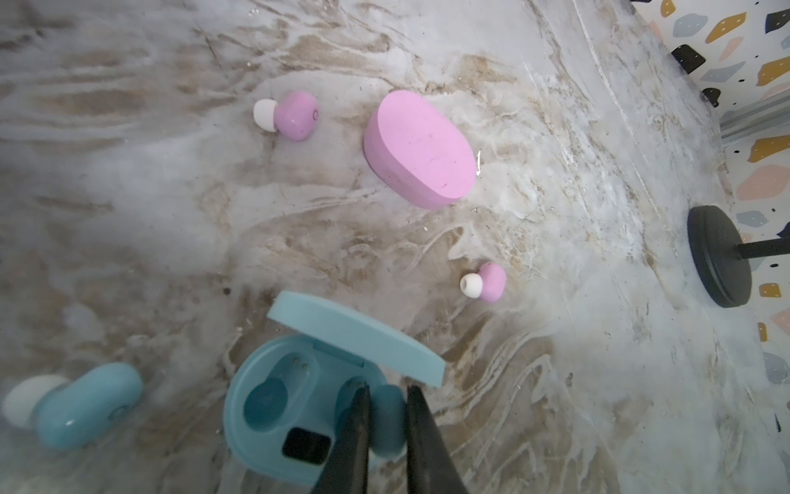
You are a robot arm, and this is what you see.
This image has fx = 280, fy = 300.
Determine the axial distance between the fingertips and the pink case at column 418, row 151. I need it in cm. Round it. 7 cm
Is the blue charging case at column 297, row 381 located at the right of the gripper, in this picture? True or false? False
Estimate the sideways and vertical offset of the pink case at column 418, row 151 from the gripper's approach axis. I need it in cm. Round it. Right 2 cm, up 7 cm
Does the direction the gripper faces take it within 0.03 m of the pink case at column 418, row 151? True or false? False
